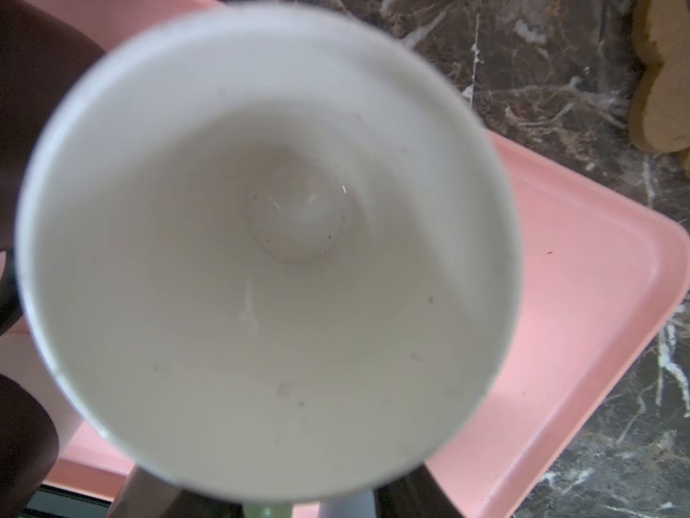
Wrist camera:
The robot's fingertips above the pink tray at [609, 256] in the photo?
no
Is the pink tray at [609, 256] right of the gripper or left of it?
right
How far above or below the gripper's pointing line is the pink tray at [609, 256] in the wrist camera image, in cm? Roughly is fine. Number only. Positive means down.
-2
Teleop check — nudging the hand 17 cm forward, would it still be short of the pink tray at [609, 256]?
no
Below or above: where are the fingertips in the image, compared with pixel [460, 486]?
above
